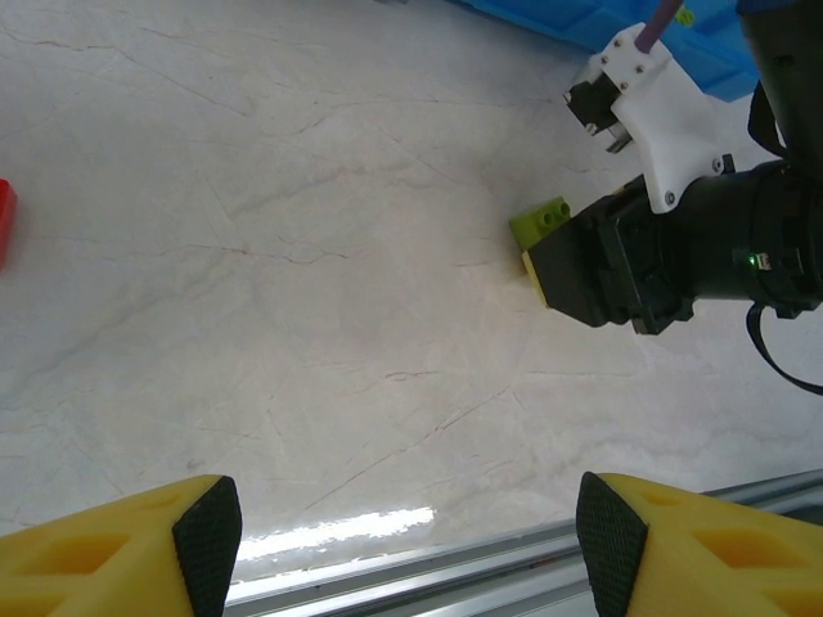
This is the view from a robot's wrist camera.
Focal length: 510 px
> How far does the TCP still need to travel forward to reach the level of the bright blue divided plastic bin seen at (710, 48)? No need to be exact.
0.32 metres.
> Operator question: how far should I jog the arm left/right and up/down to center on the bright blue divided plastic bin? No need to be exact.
Right: 0.21 metres, up: 0.08 metres.
